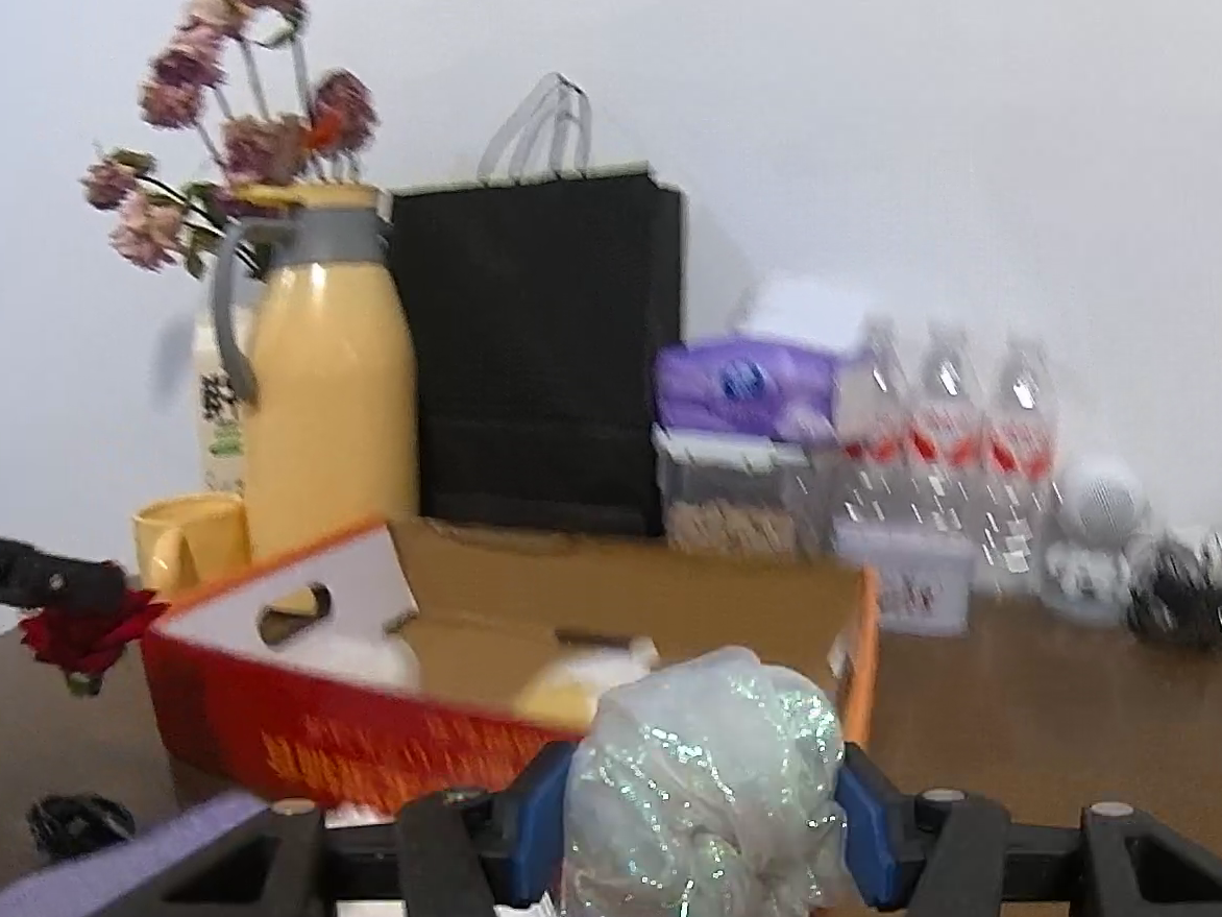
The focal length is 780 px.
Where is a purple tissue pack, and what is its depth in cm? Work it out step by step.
Location: (733, 385)
Edge pixels: (741, 434), (751, 339)
Size in the image = sqrt((751 - 741)^2 + (434 - 339)^2) = 96 px
Physical size: about 7.0 cm
Depth = focal length * physical size / size in the image = 780 * 7.0 / 96 = 56.9 cm
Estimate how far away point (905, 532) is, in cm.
57.8
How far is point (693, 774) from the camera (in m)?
0.123
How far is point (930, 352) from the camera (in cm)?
62.0
